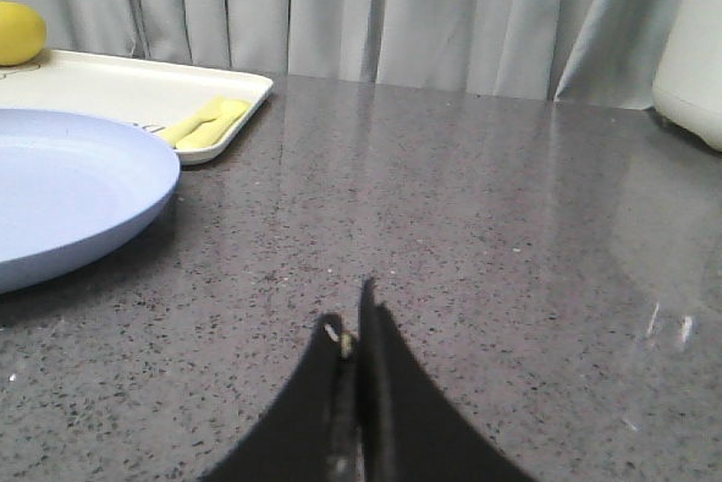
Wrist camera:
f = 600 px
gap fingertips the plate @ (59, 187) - 31.7 cm
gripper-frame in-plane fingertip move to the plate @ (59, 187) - 18.2 cm left, then 5.8 cm down
